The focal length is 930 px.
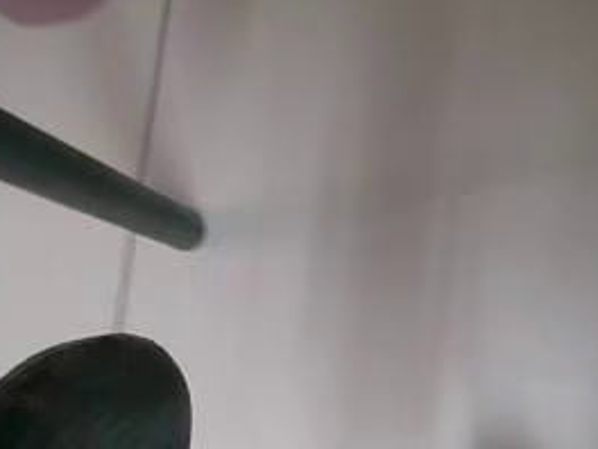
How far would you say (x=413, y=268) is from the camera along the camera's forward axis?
68.9 centimetres

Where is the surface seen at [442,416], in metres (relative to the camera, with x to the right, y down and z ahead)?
(0.107, 0.142, 0.666)

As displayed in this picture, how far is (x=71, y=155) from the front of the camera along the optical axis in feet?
1.653

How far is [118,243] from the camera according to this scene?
73.5 cm

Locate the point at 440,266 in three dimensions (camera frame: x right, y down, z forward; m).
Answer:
(0.108, 0.032, 0.686)

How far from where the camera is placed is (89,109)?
2.475 feet

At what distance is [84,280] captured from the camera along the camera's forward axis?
0.736 m

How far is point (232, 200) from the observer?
0.724 m

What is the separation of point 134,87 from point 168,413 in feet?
2.218

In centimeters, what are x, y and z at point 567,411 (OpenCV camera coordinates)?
(19.6, 13.6, 64.8)

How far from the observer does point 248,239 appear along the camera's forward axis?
71.7 centimetres

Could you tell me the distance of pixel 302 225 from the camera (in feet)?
2.333

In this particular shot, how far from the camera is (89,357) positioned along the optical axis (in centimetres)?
9.1
